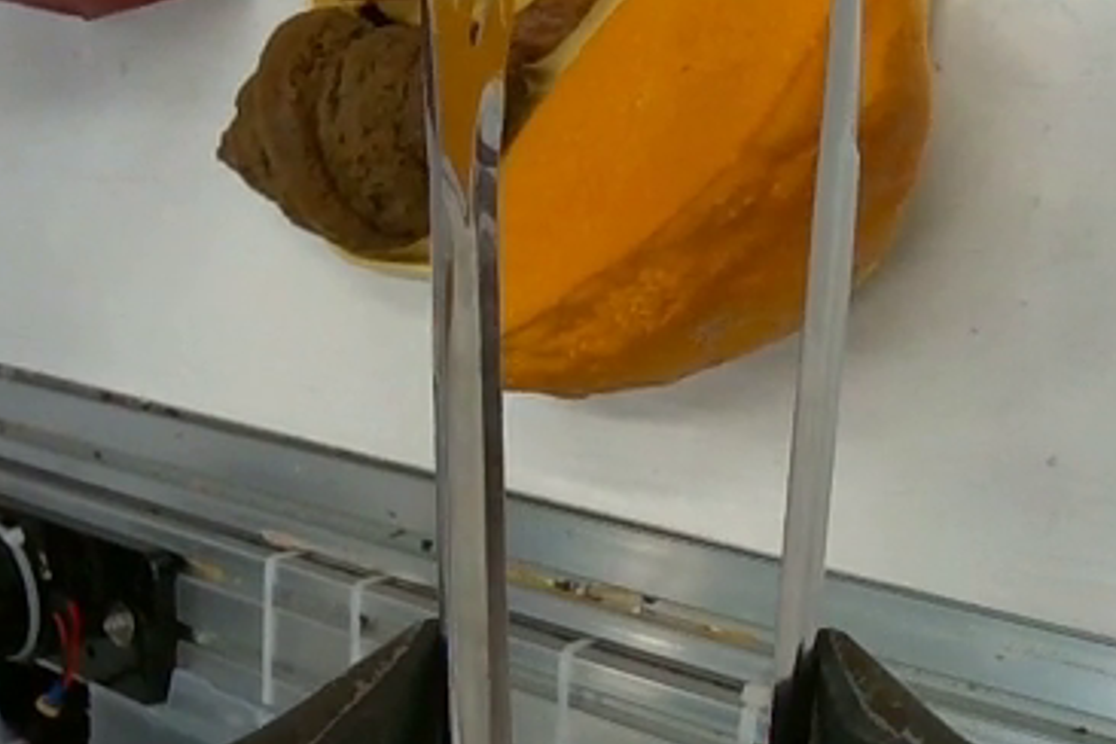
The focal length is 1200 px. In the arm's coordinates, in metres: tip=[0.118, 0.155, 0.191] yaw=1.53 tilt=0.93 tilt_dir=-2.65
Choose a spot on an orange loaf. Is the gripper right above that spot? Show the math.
Orange loaf: at (660, 175)
Where the gripper would land: (1064, 517)
Offset right in the picture: about -0.063 m
Offset up in the picture: about 0.076 m
Picture right, in the arm's axes = (cos(yaw), sin(yaw)) = (cos(1.53), sin(1.53)) = (0.041, 0.999)
Picture up, in the arm's axes = (-sin(yaw), cos(yaw)) = (-0.999, 0.041)
Move = offset right * picture right + offset up * picture up = -0.063 * (0.041, 0.999) + 0.076 * (-0.999, 0.041) = (-0.079, -0.060) m
New position = tip + move = (0.118, 0.155) + (-0.079, -0.060) = (0.039, 0.095) m
Length of the move = sqrt((-0.079)^2 + (-0.060)^2) = 0.099 m
Lined up (within 0.02 m)? 0.099 >= 0.02, so no
